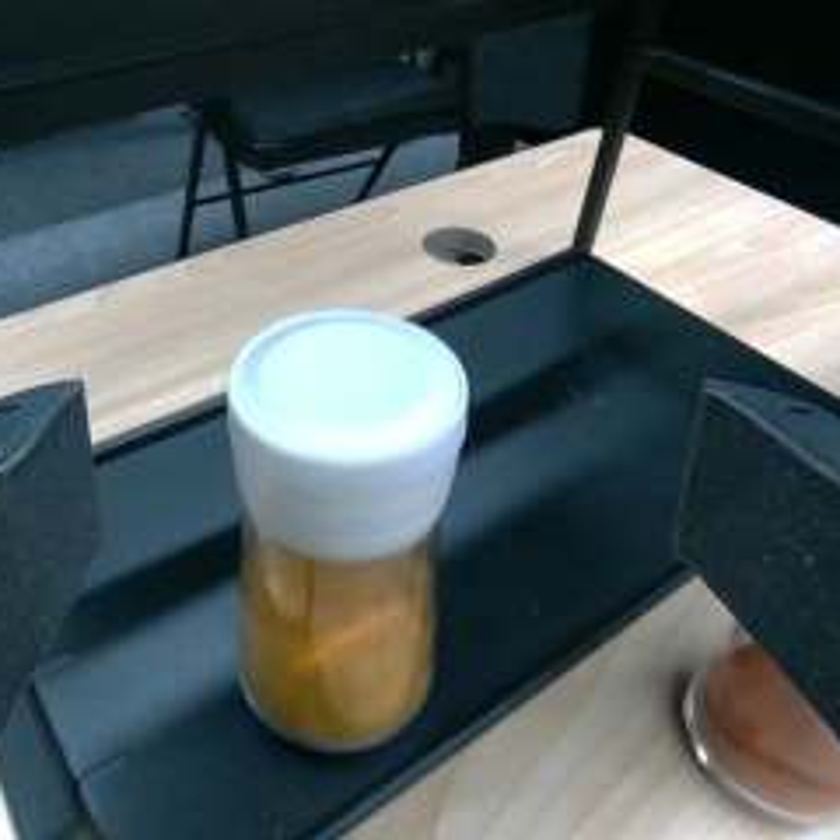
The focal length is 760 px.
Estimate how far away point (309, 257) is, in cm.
50.4
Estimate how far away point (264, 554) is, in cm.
19.8
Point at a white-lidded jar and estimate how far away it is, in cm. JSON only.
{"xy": [348, 393], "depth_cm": 17.4}
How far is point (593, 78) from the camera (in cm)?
121.8
